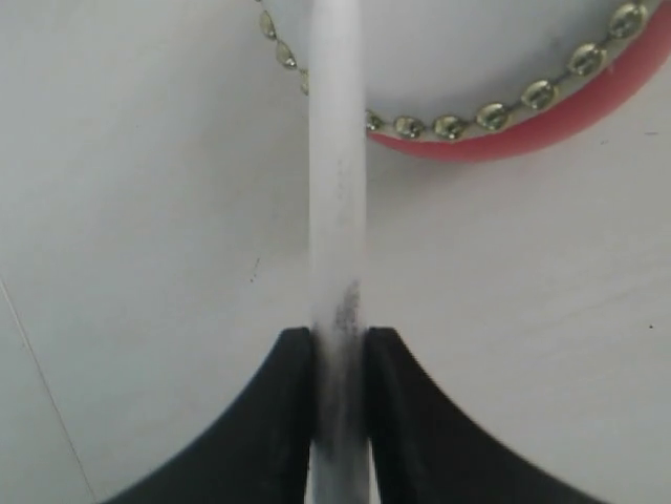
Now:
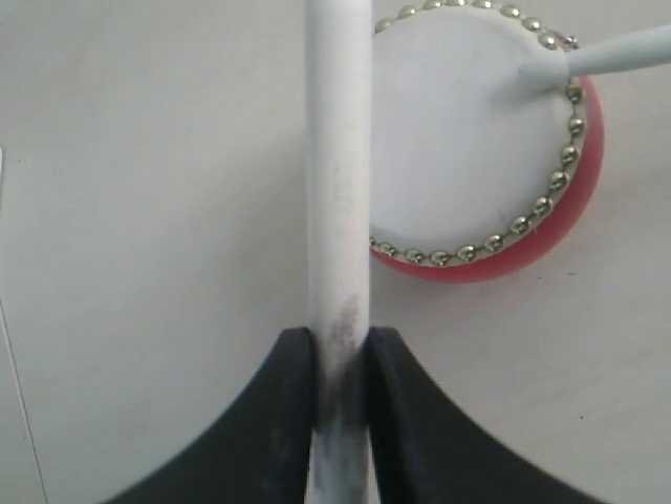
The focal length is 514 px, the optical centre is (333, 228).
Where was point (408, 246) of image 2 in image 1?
[398, 112]
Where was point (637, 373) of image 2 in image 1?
out of view
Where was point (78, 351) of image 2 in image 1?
[53, 258]
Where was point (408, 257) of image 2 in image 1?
[399, 130]
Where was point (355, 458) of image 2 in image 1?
moved
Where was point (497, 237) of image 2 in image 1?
[545, 85]
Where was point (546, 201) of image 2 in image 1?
[636, 9]
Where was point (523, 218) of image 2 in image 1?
[592, 47]
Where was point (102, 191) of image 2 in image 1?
[42, 69]
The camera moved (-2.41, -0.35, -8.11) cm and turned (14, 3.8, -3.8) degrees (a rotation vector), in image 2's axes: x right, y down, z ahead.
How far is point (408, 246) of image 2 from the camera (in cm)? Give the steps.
Match in image 1: (398, 112)
Lens distortion: small
Corrected for the turn = (398, 112) rotated by (-14, -3.8, 3.8) degrees = (366, 243)
Shift in x = 366 − 408 = -42 px
Pixels from centre = 366 − 333 = 33 px
Depth = (focal length × move right − pixels from centre × move ahead) ÷ shift = (514 × (-2.41) − 33 × (-8.11)) ÷ (-42) = (-1238.74 − (-267.63)) ÷ (-42) = -971.11 ÷ (-42) = 23.1 cm
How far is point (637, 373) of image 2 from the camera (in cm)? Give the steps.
Match in image 1: out of view, so can't triangulate
Estimated depth ≈ 27.9 cm
